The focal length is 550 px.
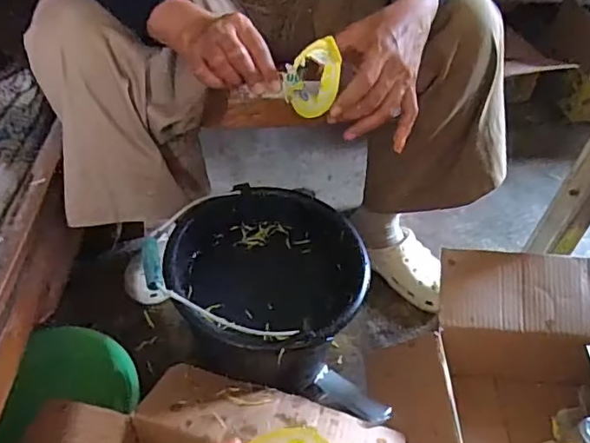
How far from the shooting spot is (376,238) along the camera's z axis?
3.224ft

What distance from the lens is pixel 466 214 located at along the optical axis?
1133mm

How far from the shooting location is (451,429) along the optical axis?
26.91 inches

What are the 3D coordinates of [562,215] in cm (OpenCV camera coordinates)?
(40.4, -0.9, 83.0)

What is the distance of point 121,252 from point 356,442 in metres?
0.497

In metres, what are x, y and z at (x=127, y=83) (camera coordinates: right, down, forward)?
(-0.204, -0.168, 0.679)

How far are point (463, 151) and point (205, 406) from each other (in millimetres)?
498

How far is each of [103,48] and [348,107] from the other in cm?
31.9

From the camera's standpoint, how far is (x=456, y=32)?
67.9 centimetres

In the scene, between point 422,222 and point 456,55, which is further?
point 422,222

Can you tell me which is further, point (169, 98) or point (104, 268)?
point (104, 268)

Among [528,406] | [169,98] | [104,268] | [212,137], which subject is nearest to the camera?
[169,98]

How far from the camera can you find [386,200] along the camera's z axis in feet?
2.943

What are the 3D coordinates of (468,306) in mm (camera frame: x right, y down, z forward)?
(250, 121, 790)

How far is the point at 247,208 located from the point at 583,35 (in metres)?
0.987

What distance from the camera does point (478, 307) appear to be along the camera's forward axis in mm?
790

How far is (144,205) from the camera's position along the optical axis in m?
0.770

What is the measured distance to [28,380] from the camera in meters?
0.742

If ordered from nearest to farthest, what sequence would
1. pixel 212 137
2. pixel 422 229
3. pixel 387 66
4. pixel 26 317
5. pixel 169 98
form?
pixel 387 66, pixel 26 317, pixel 169 98, pixel 422 229, pixel 212 137

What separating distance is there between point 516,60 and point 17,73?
1.213 meters

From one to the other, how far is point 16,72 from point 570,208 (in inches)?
32.20

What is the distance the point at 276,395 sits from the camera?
725 mm

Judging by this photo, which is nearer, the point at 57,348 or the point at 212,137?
the point at 57,348
